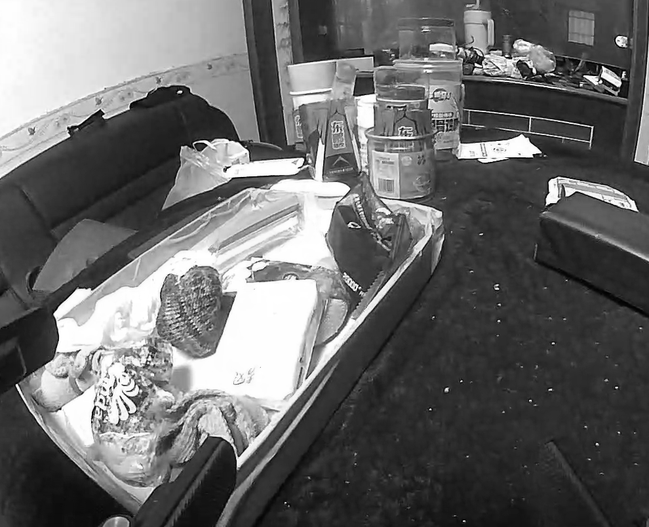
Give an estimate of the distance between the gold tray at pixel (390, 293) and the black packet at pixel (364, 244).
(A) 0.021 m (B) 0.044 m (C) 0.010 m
(B) 0.044 m

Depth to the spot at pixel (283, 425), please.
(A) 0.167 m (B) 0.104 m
(A) 0.167 m

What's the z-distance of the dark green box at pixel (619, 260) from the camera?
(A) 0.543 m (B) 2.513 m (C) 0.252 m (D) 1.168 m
(C) 0.252 m

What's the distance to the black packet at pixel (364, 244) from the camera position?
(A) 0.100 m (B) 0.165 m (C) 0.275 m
(C) 0.275 m

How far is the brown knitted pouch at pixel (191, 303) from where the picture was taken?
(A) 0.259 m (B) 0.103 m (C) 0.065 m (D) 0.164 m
(A) 0.259 m

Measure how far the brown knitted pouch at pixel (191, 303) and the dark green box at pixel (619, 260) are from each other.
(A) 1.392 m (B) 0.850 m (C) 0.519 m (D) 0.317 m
(D) 0.317 m

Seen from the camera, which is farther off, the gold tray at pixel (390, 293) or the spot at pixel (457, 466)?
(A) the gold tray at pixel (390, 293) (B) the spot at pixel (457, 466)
(A) the gold tray at pixel (390, 293)

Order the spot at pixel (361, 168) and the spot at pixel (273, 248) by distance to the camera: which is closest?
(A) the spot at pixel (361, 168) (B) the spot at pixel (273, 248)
(B) the spot at pixel (273, 248)

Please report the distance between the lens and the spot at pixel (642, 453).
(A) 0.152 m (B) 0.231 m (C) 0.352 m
(A) 0.152 m

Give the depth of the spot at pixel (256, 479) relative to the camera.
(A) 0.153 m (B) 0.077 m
(A) 0.153 m

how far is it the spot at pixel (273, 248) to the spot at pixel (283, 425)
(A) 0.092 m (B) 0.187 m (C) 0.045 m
(B) 0.187 m

